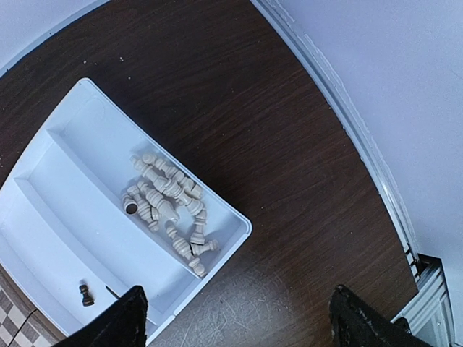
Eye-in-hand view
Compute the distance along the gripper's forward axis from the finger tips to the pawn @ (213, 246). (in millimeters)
149 millimeters from the fingertips.

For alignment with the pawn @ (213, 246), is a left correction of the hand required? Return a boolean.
True

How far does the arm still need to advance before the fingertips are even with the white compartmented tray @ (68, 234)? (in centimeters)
14 centimeters along the approach axis.

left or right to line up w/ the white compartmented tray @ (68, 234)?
Pretty sure it's left.

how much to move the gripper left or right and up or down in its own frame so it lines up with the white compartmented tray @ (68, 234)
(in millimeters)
Shift 216 millimeters left and 91 millimeters down.

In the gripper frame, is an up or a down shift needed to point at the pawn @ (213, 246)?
You'd move down.

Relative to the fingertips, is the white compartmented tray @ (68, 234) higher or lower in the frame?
In the frame, the white compartmented tray @ (68, 234) appears higher than the fingertips.

